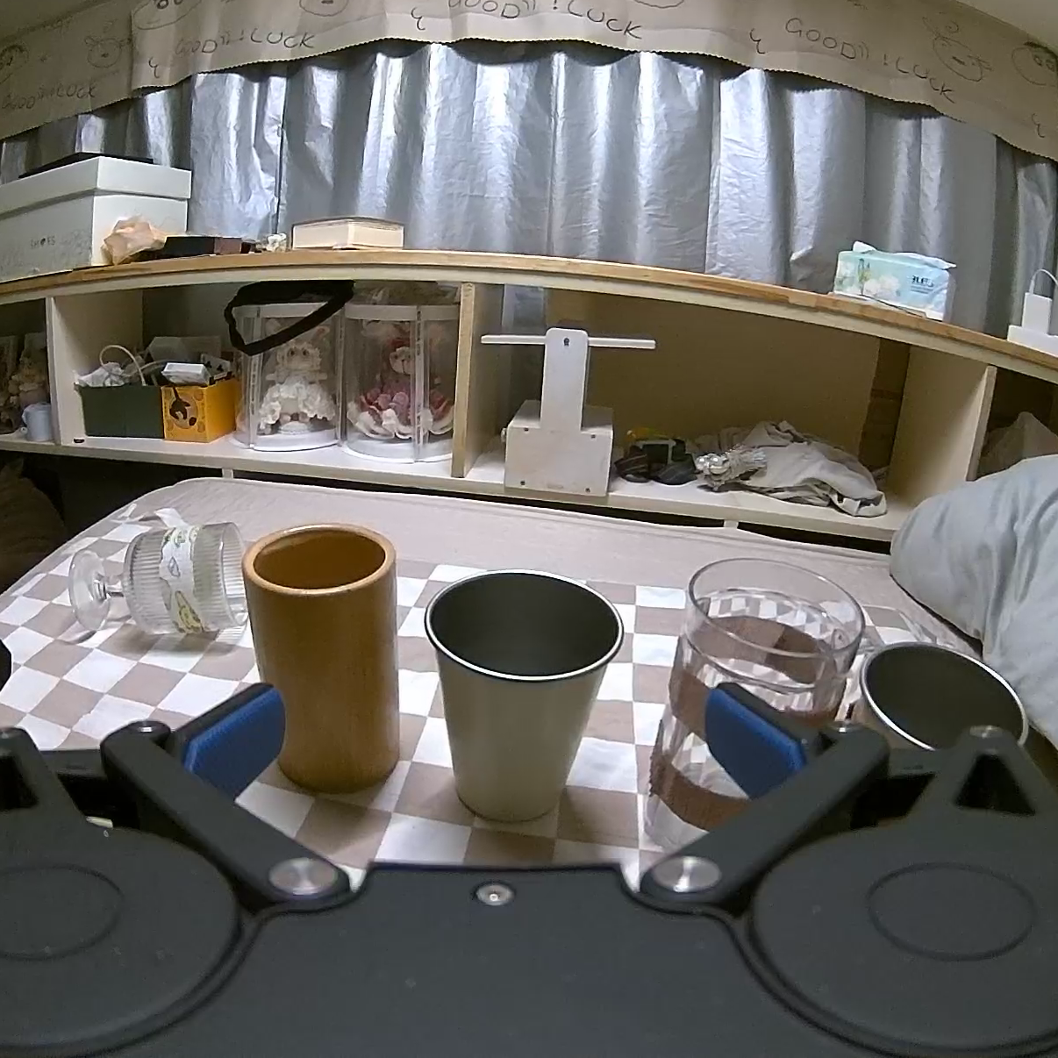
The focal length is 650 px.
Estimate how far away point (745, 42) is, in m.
0.81
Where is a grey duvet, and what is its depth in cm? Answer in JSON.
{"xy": [1057, 550], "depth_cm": 46.0}
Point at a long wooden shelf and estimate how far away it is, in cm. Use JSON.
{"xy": [487, 269], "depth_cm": 73.0}
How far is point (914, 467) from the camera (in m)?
0.87
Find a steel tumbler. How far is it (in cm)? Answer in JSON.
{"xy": [524, 695], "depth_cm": 24.6}
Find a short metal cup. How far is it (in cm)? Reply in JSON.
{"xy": [943, 699], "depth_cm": 25.1}
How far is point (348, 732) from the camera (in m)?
0.29
